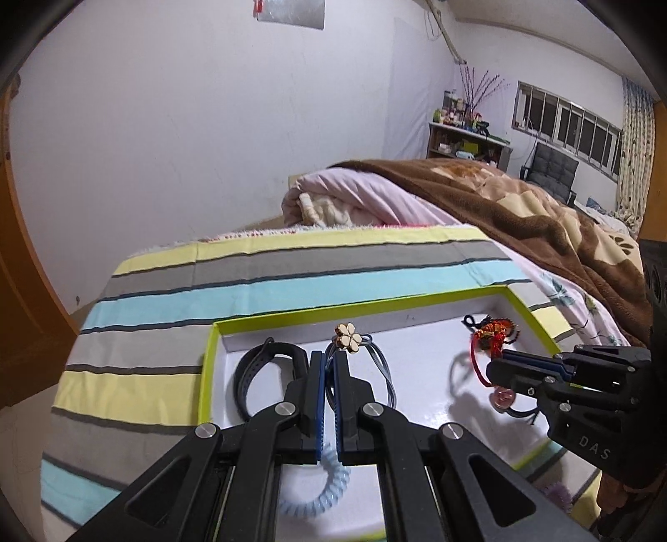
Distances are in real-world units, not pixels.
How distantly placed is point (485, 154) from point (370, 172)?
2.017 metres

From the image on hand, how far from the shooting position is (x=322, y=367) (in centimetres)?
10.6

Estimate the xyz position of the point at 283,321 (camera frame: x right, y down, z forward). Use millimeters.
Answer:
(-35, 22, 186)

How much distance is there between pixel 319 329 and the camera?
7.71 inches

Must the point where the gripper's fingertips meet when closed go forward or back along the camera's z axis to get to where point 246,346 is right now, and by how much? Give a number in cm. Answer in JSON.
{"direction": "forward", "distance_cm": 5.6}

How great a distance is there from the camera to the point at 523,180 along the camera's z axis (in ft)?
5.197

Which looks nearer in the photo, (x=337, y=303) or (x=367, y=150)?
(x=337, y=303)

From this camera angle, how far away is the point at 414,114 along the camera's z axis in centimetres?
164.6

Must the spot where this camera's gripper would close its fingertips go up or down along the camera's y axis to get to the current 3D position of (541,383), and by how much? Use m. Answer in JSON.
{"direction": "down", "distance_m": 0.018}

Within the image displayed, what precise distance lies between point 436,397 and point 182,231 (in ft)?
3.948

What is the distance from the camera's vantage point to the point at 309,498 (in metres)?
0.110

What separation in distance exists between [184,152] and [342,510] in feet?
3.901

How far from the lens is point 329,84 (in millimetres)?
1065

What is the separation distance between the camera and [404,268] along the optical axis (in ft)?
0.953

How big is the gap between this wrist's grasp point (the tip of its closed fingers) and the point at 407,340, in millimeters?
101

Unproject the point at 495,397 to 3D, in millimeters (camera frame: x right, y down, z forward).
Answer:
(128, 83, 157)

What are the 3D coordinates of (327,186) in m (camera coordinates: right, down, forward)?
(-0.007, -0.248, 0.575)

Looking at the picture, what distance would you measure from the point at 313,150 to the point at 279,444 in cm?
146.3

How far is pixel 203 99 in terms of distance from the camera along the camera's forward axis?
0.743m

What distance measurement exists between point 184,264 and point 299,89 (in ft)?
3.969

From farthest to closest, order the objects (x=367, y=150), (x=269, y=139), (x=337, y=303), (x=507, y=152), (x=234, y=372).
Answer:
(x=507, y=152), (x=367, y=150), (x=269, y=139), (x=337, y=303), (x=234, y=372)

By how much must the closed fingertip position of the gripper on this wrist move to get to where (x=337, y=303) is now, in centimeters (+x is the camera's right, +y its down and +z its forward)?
(0.7, -2.3, 11.2)

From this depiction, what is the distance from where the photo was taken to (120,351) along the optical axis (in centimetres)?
17.4

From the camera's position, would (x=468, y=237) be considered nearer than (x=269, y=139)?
Yes

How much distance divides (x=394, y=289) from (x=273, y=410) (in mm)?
209

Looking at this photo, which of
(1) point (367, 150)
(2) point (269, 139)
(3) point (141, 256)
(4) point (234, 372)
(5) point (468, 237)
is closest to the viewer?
(4) point (234, 372)

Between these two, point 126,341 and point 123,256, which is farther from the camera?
point 123,256
